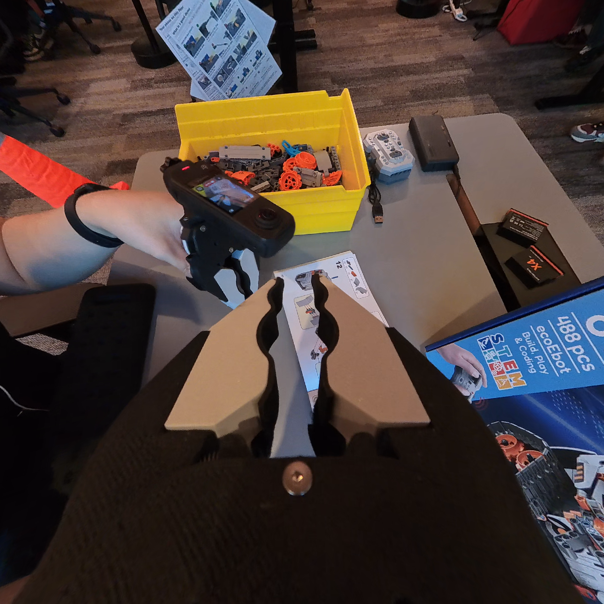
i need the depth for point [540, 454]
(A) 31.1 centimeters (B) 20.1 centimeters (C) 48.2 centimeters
(B) 20.1 centimeters
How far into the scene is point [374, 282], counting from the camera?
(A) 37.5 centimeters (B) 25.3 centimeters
(A) 37.5 centimeters
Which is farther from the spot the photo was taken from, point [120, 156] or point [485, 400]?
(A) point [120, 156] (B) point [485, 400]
(A) point [120, 156]
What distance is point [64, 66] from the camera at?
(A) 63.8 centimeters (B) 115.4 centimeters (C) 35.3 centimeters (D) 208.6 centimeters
(D) 208.6 centimeters
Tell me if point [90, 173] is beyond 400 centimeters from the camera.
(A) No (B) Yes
(A) No
